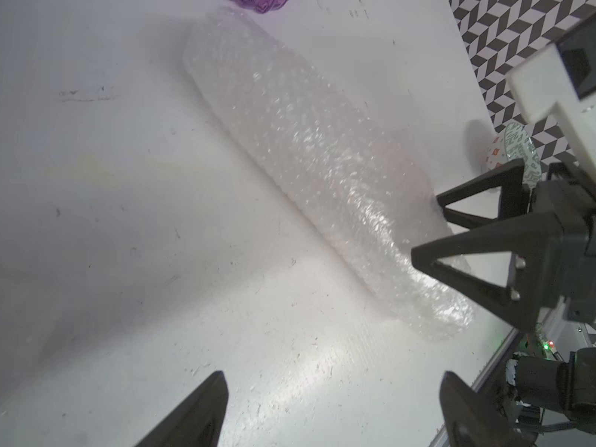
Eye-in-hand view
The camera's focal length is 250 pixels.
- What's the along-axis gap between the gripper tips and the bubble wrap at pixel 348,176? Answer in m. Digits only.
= 0.136
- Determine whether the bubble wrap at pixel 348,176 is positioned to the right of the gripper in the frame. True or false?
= true
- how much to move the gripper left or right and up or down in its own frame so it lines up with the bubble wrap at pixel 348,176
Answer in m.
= right by 0.032, then up by 0.033
